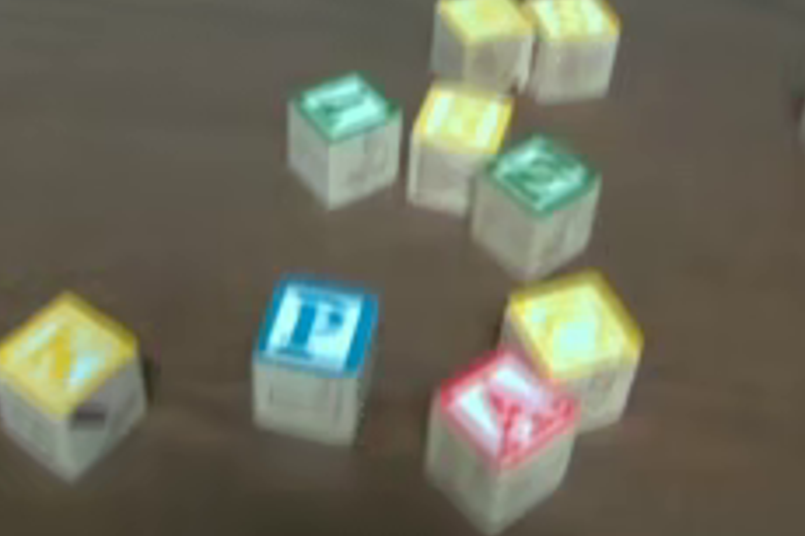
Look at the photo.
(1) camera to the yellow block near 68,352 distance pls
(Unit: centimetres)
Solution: Maybe 31 centimetres.
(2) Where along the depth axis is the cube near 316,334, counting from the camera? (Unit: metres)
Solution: It's about 0.32 metres away.
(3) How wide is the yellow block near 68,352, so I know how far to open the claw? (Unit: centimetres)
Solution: Close to 3 centimetres.
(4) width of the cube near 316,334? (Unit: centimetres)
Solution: Around 3 centimetres, I'd say.
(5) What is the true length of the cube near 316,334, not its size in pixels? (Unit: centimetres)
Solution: About 4 centimetres, I think.
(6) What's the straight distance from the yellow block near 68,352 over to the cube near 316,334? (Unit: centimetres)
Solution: That's roughly 7 centimetres.
